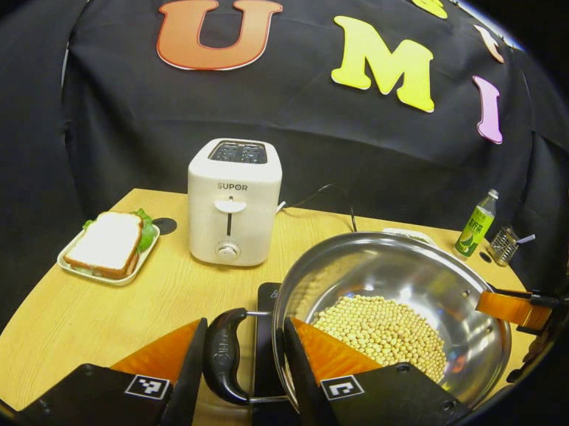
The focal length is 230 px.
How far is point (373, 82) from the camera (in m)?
0.456
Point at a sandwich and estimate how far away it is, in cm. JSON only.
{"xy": [104, 251], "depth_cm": 27.2}
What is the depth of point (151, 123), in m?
0.481
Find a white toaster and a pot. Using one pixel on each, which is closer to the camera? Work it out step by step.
White toaster: pixel (235, 173), depth ≈ 26.2 cm
Pot: pixel (366, 263), depth ≈ 23.7 cm
Depths: 23.7 < 26.2
Closer to the camera: pot
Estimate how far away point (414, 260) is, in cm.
23.1
